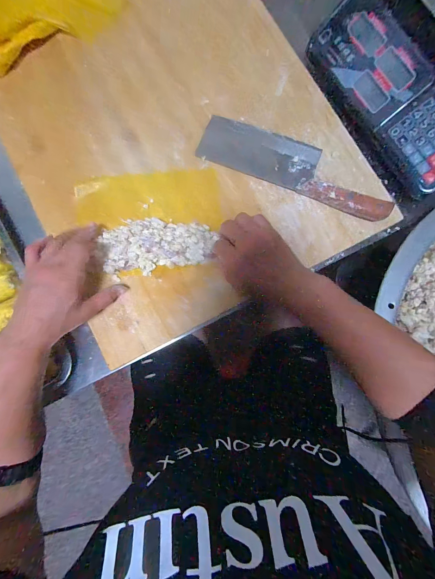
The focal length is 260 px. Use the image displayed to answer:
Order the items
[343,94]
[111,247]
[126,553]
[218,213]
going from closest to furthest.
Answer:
[126,553], [111,247], [218,213], [343,94]

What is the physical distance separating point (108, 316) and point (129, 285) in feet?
0.172

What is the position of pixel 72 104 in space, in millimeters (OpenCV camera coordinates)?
(-220, -277, 404)

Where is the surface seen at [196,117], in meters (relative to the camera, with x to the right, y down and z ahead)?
(-0.034, -0.270, 0.427)

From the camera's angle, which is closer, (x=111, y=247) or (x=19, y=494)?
(x=19, y=494)

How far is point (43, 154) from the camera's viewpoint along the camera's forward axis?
1.249ft

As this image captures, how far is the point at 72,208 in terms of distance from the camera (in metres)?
0.378

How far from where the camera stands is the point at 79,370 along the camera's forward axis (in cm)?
34.9

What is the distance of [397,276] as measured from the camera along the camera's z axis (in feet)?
1.277

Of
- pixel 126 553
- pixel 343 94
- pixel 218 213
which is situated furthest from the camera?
pixel 343 94

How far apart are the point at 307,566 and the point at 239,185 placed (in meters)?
0.421

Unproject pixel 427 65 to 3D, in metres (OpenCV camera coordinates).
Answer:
(0.292, -0.310, 0.392)

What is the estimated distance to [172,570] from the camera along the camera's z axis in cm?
15.5

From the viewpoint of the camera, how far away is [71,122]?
0.398 meters

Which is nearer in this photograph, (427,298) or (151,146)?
(151,146)

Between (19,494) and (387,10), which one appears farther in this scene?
(387,10)

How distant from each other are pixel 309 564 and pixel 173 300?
293 millimetres

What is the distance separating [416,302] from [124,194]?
20.55 inches

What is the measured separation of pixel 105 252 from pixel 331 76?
0.455m

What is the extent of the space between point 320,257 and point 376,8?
0.365 meters

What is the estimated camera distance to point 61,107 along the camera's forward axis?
1.313 ft

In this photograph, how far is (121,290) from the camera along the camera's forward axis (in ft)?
1.179

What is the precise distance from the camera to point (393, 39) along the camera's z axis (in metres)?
0.409
